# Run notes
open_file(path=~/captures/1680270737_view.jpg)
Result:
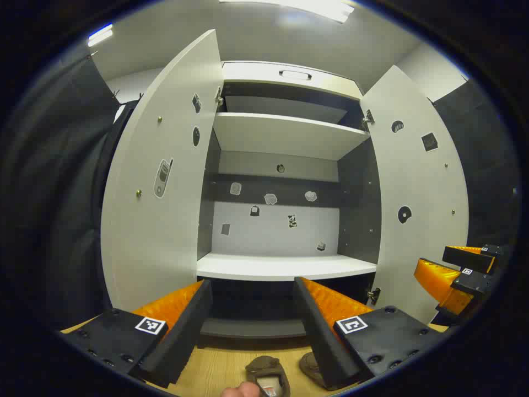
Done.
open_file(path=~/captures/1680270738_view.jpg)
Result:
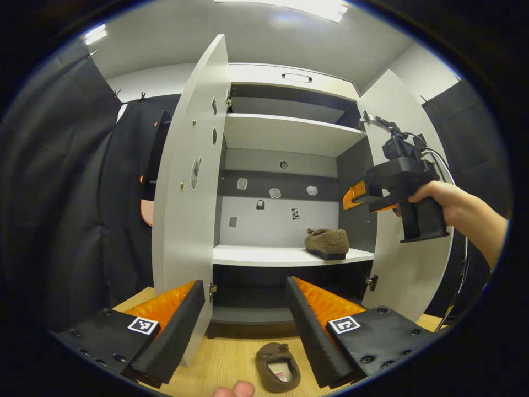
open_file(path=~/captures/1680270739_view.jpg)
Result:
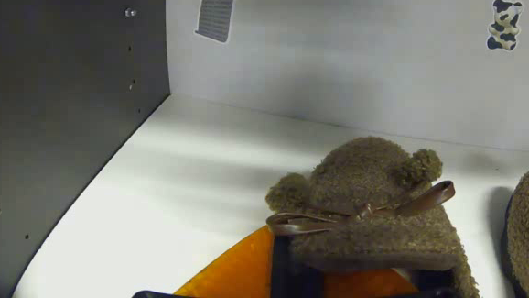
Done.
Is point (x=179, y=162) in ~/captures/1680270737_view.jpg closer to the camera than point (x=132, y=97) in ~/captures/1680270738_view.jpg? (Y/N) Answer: Y
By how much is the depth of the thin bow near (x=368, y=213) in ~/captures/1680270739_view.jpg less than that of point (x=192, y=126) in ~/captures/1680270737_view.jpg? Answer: 0.208 m
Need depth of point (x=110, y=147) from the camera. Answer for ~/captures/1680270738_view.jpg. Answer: 0.730 m
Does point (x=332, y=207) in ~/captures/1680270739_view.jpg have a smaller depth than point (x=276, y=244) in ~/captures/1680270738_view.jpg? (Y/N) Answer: Y
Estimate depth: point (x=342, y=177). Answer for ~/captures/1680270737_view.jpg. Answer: 0.780 m
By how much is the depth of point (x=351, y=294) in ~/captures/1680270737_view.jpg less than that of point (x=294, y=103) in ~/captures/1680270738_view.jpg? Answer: 0.175 m
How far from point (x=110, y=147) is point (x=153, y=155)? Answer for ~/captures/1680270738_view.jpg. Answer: 0.315 m
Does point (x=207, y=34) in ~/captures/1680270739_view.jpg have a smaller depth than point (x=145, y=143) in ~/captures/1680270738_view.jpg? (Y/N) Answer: Y
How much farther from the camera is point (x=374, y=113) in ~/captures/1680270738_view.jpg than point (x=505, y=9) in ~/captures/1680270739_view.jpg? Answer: 0.350 m
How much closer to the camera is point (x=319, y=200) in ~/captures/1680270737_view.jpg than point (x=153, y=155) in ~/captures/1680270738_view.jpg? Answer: 0.141 m
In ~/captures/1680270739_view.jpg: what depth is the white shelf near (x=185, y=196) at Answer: 0.195 m
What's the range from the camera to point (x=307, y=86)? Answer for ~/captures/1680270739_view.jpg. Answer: 0.251 m
